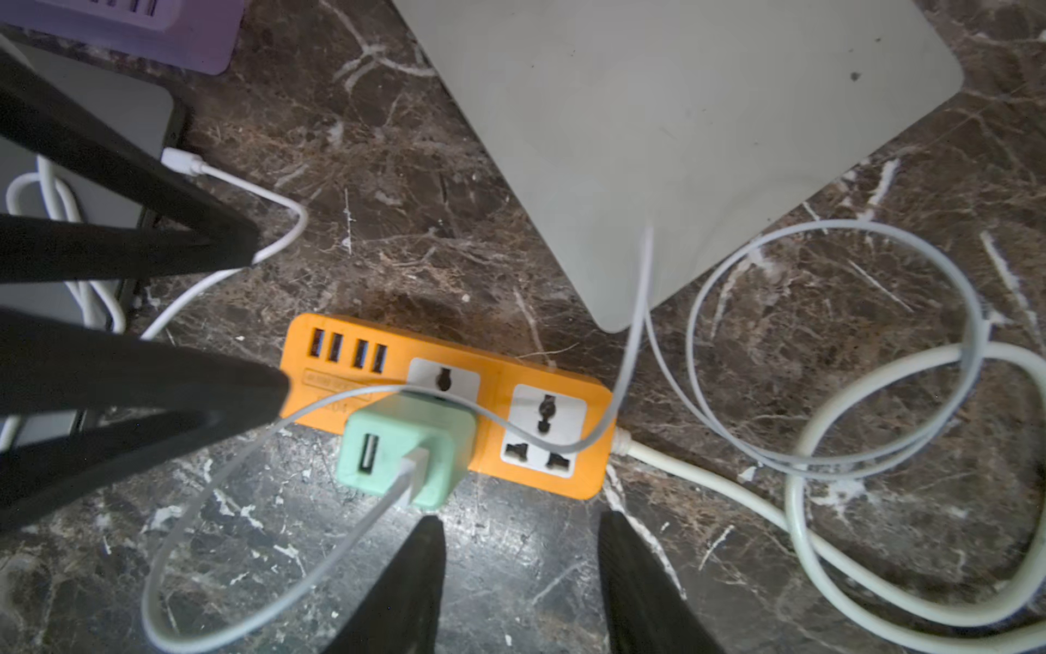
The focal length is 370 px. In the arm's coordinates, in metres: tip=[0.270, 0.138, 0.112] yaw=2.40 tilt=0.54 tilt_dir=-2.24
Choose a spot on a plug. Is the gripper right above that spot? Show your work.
Plug: pixel (405, 425)
Spot straight below the gripper: (530, 456)
Gap right in the image ≈ -0.042 m
Gap up in the image ≈ 0.020 m
Image right, in the arm's axes = (cos(yaw), sin(yaw)) = (cos(2.40), sin(2.40)) = (-0.737, 0.675)
Image up, in the arm's axes = (-sin(yaw), cos(yaw)) = (-0.675, -0.737)
Move = gap right × image right + gap up × image up = -0.042 × (-0.737, 0.675) + 0.020 × (-0.675, -0.737) = (0.017, -0.043) m
Goal = tip + move = (0.270, 0.138) + (0.017, -0.043) = (0.287, 0.095) m
Length of the move = √(0.017² + (-0.043)²) = 0.046 m
Lined up (within 0.02 m)? 0.046 ≥ 0.02, so no
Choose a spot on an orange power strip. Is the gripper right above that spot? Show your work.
Orange power strip: pixel (339, 352)
Spot straight below the gripper: (530, 456)
Gap right in the image ≈ -0.091 m
Gap up in the image ≈ 0.043 m
Image right, in the arm's axes = (cos(yaw), sin(yaw)) = (cos(2.40), sin(2.40)) = (-0.737, 0.675)
Image up, in the arm's axes = (-sin(yaw), cos(yaw)) = (-0.675, -0.737)
Move = gap right × image right + gap up × image up = -0.091 × (-0.737, 0.675) + 0.043 × (-0.675, -0.737) = (0.038, -0.093) m
Goal = tip + move = (0.270, 0.138) + (0.038, -0.093) = (0.308, 0.045) m
Length of the move = √(0.038² + (-0.093)²) = 0.100 m
Lined up (within 0.02 m)? 0.100 ≥ 0.02, so no
